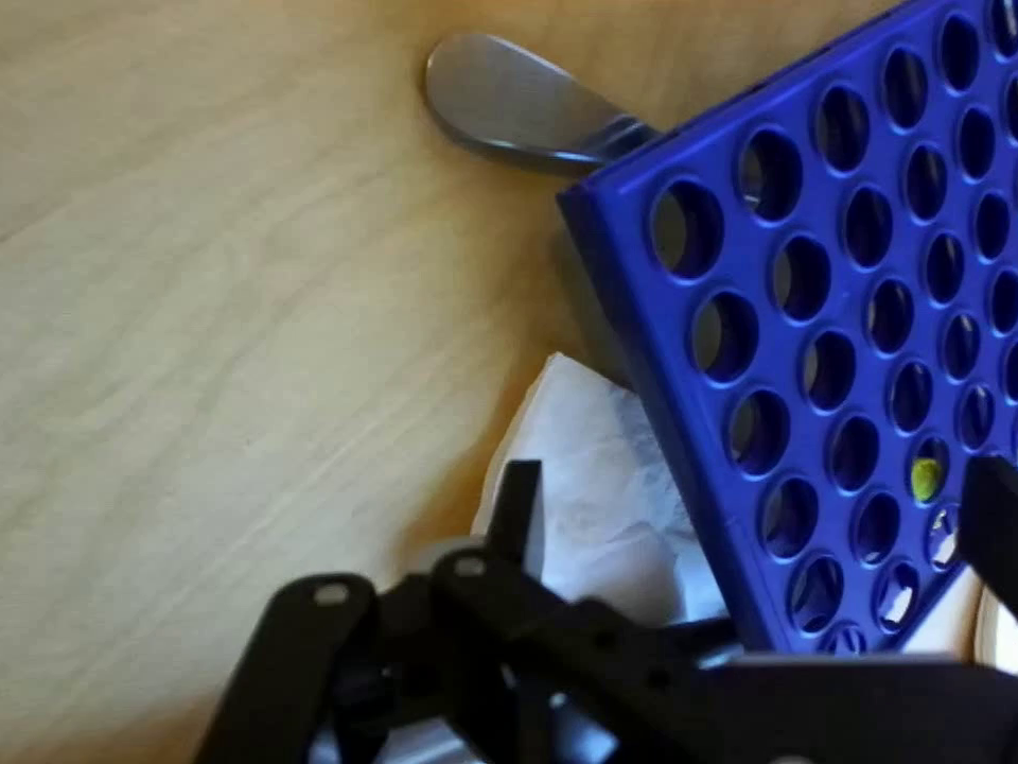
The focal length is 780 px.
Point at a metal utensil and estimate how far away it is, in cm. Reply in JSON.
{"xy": [521, 102], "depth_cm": 19.6}
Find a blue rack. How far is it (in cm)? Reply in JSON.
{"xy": [869, 366], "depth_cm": 25.3}
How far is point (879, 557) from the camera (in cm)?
26.6
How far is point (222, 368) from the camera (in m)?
0.171
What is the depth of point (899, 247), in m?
0.256
